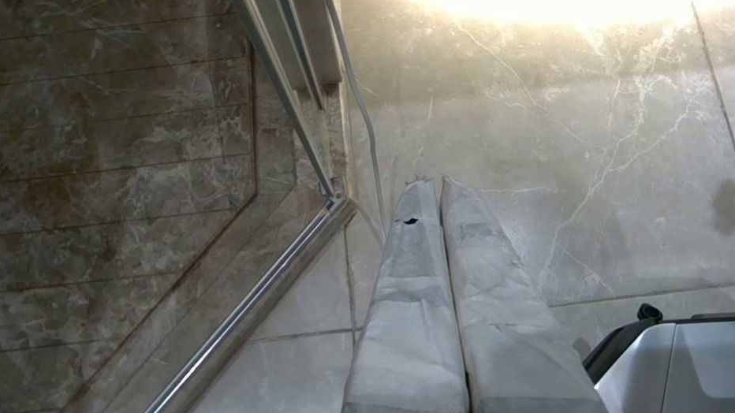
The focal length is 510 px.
what is distance of pixel [241, 310] to the camera
Tell me briefly.
I'd say 25.6 in.
Let me know the depth of pixel [104, 336]. Tell me briefly.
Roughly 25.9 in.
Please tell me the depth of pixel [360, 191] as seen from the camera. Tell me briefly.
Approximately 28.4 in.
Pixel [210, 225] closer than 11 in to the lens?
No.
15 in: is pixel [586, 225] farther than that from the camera?
Yes.
